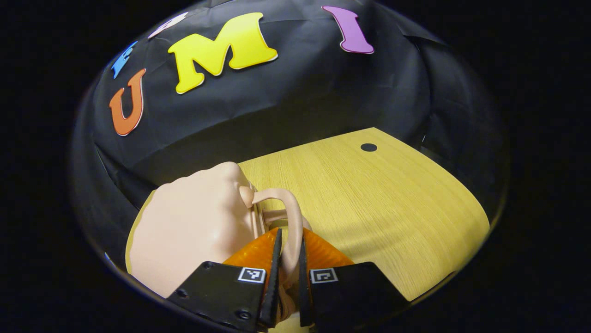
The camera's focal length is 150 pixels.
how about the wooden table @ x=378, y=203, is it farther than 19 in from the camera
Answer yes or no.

no

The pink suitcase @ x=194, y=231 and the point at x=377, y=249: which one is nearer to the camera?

I'd say the pink suitcase @ x=194, y=231.

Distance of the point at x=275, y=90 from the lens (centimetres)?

Maybe 33 cm.

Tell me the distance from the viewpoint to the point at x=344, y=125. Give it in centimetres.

43 cm from the camera.

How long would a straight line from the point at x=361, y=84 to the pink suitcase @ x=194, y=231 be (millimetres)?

~537 mm

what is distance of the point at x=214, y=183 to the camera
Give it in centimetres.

It's 15 cm away.

